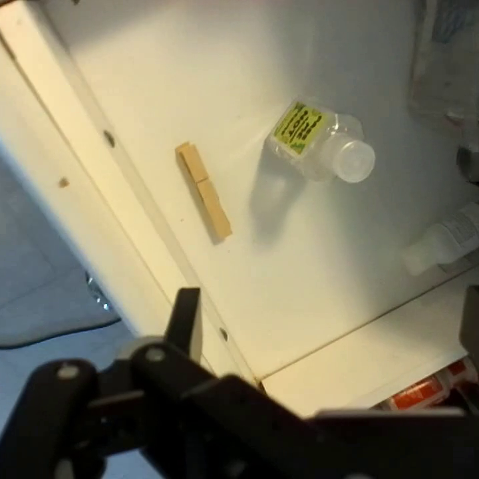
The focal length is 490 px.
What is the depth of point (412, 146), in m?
0.38
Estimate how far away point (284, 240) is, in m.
0.39
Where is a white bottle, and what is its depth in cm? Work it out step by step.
Location: (470, 229)
Endpoints: (457, 211), (478, 248)
Size in the image = √((478 - 457)² + (248 - 211)²) = 43 px
Real size ≈ 3.5 cm
Distance = focal length × real size / size in the image = 490 × 3.5 / 43 = 39.9 cm
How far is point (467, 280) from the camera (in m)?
0.44
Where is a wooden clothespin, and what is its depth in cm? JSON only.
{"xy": [203, 190], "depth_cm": 34.2}
